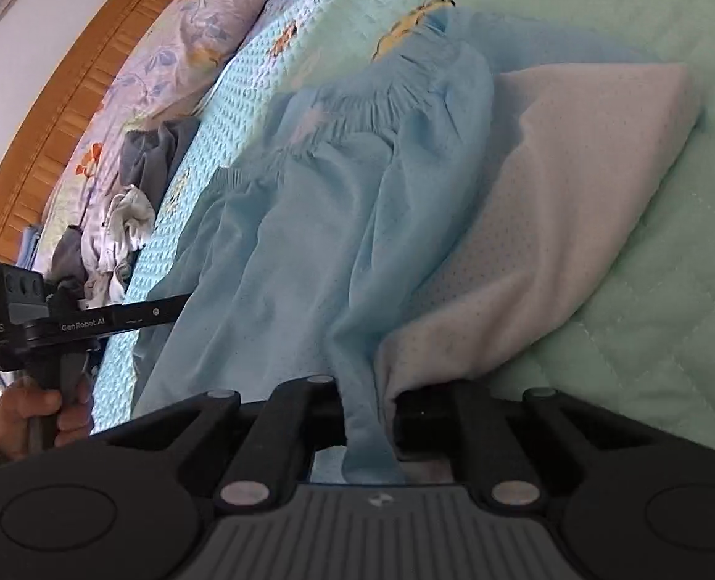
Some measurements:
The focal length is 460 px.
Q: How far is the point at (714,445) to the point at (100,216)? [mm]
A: 849 mm.
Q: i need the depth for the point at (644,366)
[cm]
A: 8.5 cm.
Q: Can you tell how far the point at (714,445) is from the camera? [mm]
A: 68 mm.
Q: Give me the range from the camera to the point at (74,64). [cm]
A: 122.0 cm.
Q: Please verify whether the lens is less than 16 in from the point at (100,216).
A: No.
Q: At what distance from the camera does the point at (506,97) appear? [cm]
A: 12.6 cm.
